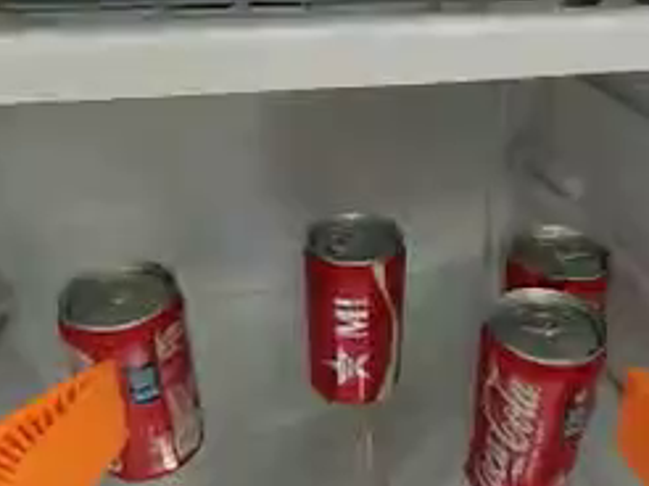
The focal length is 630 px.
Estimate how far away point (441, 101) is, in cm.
47.6
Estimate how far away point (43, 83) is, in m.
0.144
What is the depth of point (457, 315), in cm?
54.5
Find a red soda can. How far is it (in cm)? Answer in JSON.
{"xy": [544, 334], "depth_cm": 28.1}
